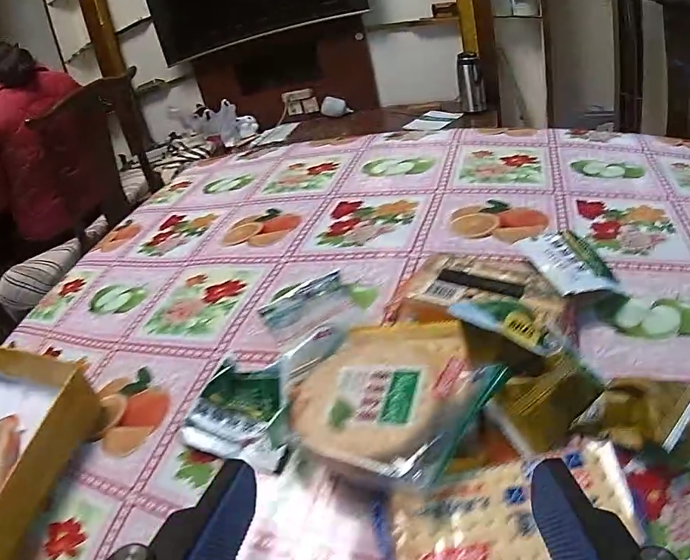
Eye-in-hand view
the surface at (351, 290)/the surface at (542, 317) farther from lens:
surface at (351, 290)
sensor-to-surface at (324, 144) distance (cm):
63.7
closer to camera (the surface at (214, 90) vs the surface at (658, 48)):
surface at (658, 48)
